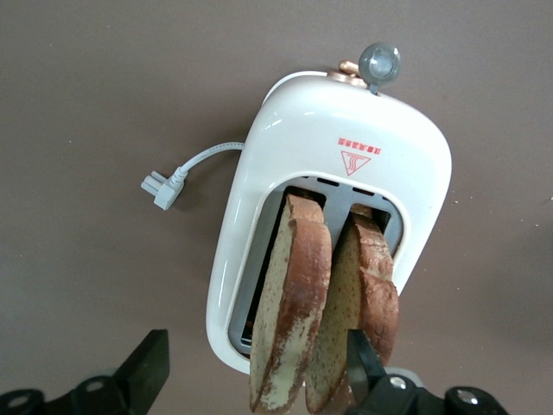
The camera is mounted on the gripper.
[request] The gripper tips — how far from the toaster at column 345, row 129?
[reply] 0.116 metres
